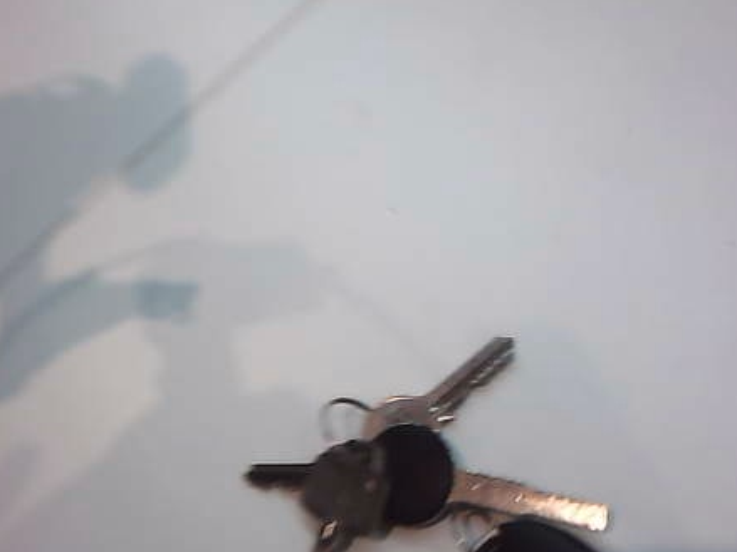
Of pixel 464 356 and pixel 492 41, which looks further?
pixel 492 41

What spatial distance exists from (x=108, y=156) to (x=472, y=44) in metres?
0.173

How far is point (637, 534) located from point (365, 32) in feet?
0.770

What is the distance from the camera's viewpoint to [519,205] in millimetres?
264

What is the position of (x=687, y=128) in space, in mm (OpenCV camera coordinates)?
(103, -48, 259)

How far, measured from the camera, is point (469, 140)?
0.942ft

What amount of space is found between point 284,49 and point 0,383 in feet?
0.630

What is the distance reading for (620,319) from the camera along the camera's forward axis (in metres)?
0.230

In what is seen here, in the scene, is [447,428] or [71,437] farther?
[71,437]

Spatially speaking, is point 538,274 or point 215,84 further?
point 215,84

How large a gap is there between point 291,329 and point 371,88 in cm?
11.3

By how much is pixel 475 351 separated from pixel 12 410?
184 millimetres

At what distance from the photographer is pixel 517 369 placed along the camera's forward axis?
23.1 cm

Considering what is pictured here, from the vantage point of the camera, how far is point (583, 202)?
25.7cm

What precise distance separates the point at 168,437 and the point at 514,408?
0.390ft

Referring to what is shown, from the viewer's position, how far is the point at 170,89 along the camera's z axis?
1.209 feet

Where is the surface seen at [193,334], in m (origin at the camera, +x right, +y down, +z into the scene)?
(-0.065, 0.022, 0.281)

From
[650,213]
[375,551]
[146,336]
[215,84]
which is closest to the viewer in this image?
[375,551]

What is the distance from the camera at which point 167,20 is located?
40.1cm

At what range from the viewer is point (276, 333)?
26.9 cm

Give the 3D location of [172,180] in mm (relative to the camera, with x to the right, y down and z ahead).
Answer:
(-86, -42, 332)

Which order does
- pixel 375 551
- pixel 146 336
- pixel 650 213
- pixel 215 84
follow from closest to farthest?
1. pixel 375 551
2. pixel 650 213
3. pixel 146 336
4. pixel 215 84

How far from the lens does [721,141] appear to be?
25.2 centimetres
